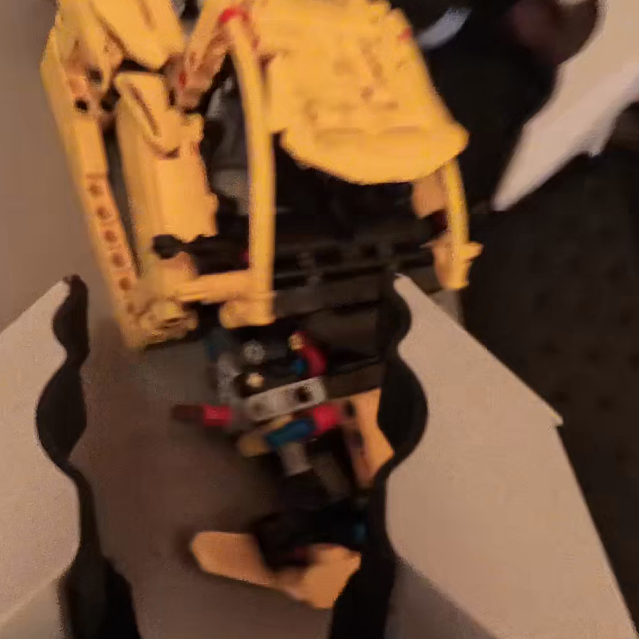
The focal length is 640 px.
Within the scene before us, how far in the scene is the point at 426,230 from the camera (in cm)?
21.0

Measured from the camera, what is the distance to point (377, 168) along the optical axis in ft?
0.575

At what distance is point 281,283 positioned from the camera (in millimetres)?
171

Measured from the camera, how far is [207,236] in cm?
16.4

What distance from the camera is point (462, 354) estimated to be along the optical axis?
0.109 metres
